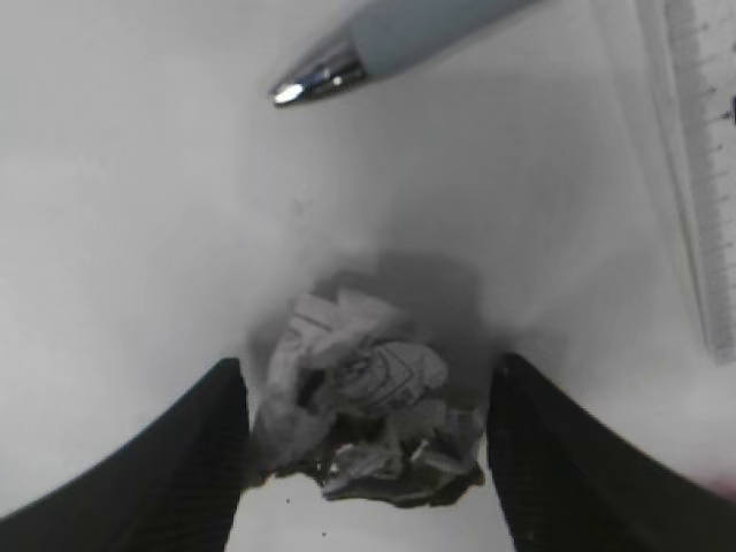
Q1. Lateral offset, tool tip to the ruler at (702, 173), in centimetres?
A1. right: 5.7 cm

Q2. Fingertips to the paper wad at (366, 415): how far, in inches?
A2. 0.7 in

